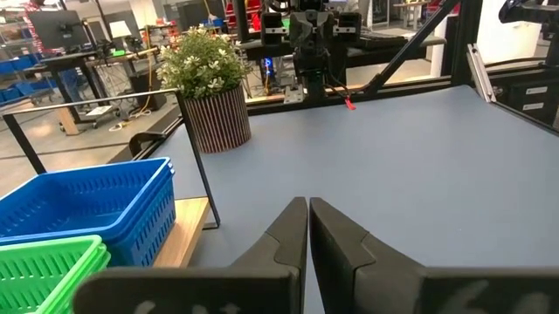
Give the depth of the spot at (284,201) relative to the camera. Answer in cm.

37.8 centimeters

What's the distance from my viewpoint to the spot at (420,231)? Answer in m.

0.305 meters

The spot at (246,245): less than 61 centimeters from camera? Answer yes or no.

yes

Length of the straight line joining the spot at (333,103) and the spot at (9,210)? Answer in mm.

606 millimeters

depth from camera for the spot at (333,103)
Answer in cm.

69.5 centimeters

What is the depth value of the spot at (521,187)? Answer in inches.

13.5 inches

